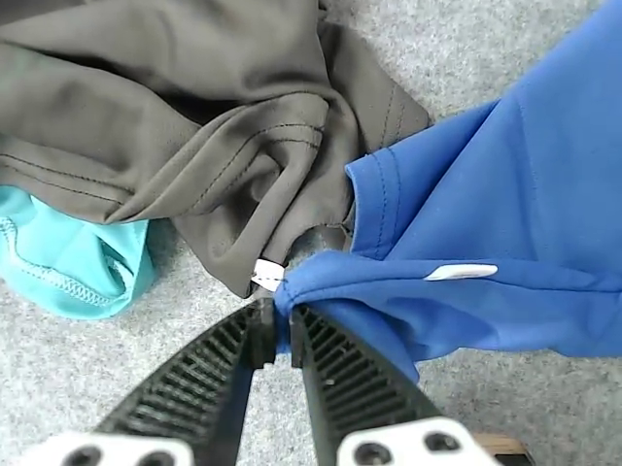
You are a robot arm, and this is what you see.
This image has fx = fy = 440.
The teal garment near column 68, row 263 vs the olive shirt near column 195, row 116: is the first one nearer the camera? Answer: no
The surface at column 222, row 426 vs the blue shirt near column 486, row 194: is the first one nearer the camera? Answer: yes
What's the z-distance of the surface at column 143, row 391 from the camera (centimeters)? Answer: 9.1 cm
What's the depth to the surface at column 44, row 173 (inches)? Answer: 7.3 in
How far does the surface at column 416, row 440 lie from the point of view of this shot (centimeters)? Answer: 7.4 cm
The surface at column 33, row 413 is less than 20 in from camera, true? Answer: yes
